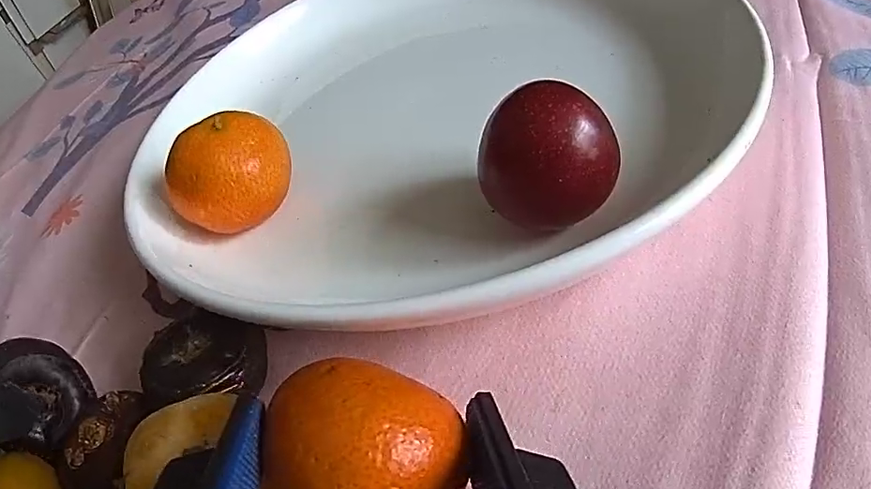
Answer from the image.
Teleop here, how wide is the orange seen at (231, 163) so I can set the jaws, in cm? Around 4.6 cm.
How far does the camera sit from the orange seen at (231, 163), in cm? Around 19.2 cm.
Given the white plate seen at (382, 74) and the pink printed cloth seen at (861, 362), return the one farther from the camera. The white plate.
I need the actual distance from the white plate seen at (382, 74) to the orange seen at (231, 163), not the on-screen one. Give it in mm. Around 107 mm.
